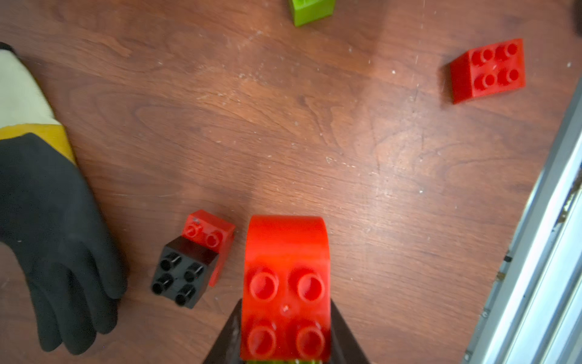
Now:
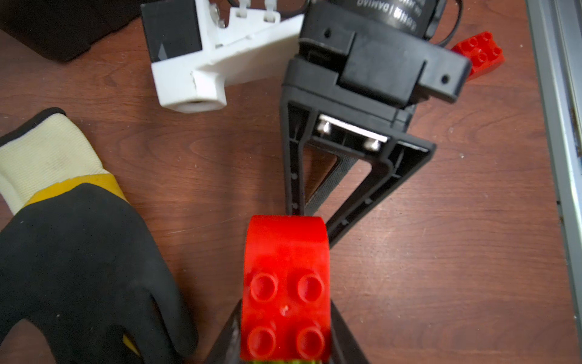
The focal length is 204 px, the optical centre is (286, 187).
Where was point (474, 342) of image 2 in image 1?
hidden
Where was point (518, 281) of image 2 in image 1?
[423, 319]
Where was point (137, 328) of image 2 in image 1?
[76, 268]
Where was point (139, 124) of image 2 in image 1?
[88, 76]
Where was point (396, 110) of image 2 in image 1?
moved
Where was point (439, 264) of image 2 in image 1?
[353, 285]
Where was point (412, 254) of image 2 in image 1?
hidden
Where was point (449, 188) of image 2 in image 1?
[392, 221]
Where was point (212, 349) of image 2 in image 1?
on the gripper
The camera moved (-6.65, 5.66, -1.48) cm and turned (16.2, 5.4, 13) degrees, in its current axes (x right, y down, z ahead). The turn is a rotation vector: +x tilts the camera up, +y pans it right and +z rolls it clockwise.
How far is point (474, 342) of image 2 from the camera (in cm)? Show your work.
In image 1: hidden, so can't triangulate
Estimated depth ≈ 17.2 cm
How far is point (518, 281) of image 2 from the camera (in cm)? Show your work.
In image 1: (423, 319)
Lens distortion: small, but non-square pixels can throw off triangulation
Estimated depth ≈ 18.0 cm
